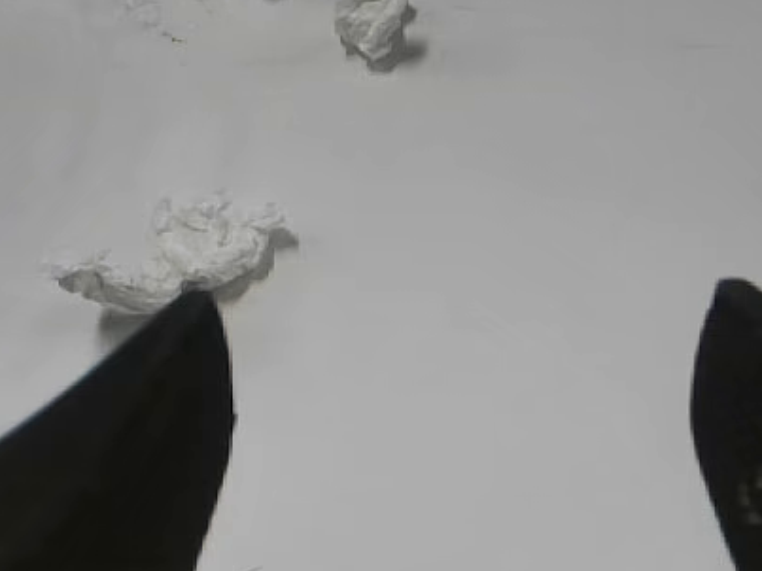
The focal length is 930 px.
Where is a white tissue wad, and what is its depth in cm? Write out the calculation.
Pixel: (216, 244)
Edge pixels: (57, 282), (284, 222)
Size in the image = sqrt((284 - 57)^2 + (282 - 222)^2) = 235 px
Real size ≈ 8.5 cm
Distance = focal length * real size / size in the image = 930 * 8.5 / 235 = 33.6 cm
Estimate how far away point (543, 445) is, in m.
0.326
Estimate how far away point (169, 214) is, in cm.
37.1
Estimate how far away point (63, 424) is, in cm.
8.6
